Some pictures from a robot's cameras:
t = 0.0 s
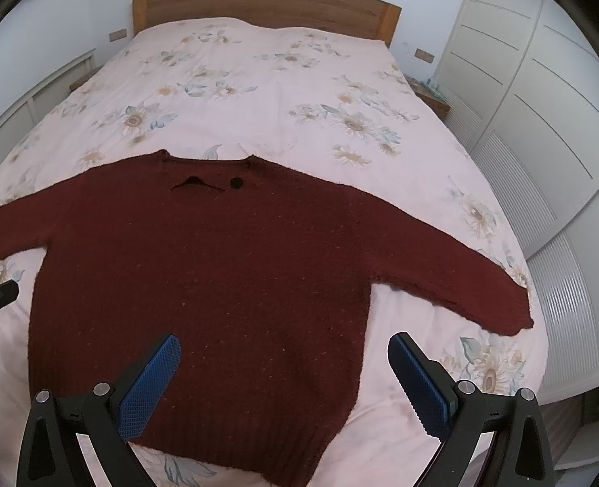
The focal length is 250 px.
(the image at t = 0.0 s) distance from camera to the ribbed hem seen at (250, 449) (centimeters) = 18.4
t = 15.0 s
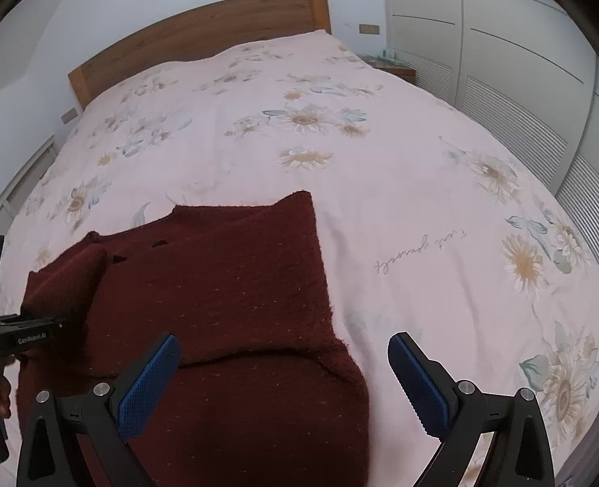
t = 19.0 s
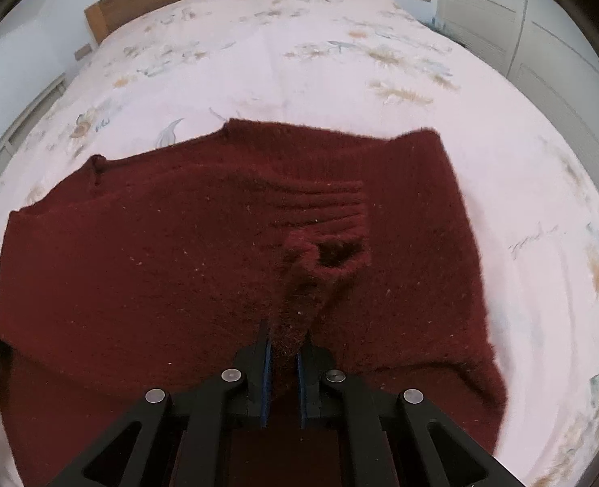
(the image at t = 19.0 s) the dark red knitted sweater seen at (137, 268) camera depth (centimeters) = 12.9
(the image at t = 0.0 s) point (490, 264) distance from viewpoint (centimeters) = 39.1
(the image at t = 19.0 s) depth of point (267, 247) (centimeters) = 13.2
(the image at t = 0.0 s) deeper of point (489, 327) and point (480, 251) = point (480, 251)
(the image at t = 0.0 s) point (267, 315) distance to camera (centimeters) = 27.0
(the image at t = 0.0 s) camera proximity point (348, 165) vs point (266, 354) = point (266, 354)
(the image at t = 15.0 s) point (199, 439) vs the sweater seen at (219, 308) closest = point (199, 439)
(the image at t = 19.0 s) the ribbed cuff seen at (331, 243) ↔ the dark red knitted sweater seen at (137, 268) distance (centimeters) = 11.6
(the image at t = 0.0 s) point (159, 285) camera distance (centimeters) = 26.4
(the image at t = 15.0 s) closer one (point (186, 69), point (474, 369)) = point (474, 369)
